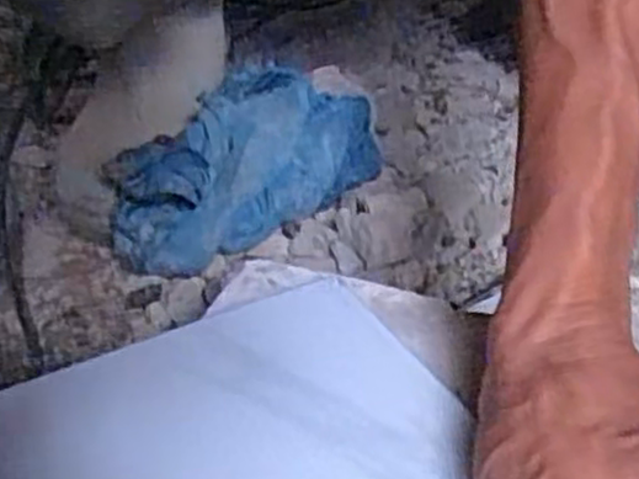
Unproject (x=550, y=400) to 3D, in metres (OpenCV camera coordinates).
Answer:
(0.065, 0.046, 0.250)

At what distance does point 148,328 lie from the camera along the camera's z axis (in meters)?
0.492

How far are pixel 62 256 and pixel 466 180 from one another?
262 millimetres

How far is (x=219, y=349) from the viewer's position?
0.341m

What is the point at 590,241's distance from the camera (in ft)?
0.915

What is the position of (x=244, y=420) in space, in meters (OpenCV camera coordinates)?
(-0.026, 0.063, 0.307)

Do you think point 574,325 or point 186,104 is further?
point 186,104

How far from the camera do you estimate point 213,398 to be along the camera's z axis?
0.316 metres

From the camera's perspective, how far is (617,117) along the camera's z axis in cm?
29.7

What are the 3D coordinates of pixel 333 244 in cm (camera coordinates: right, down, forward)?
(0.8, 0.4, 51.8)

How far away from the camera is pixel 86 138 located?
0.582 meters

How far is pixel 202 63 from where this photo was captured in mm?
616

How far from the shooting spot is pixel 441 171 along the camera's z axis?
0.605 meters

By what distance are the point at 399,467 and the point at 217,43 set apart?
412 millimetres

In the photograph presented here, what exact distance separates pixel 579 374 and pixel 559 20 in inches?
5.15

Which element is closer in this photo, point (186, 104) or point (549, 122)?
point (549, 122)

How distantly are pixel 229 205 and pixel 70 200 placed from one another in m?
0.125

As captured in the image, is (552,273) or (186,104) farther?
(186,104)

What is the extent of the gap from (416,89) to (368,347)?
41.5 centimetres

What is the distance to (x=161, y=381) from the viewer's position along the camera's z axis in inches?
12.69

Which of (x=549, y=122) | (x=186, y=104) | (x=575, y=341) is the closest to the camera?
(x=575, y=341)

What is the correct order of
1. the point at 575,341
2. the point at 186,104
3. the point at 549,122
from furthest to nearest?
the point at 186,104 > the point at 549,122 > the point at 575,341

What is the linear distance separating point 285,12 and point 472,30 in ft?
0.556
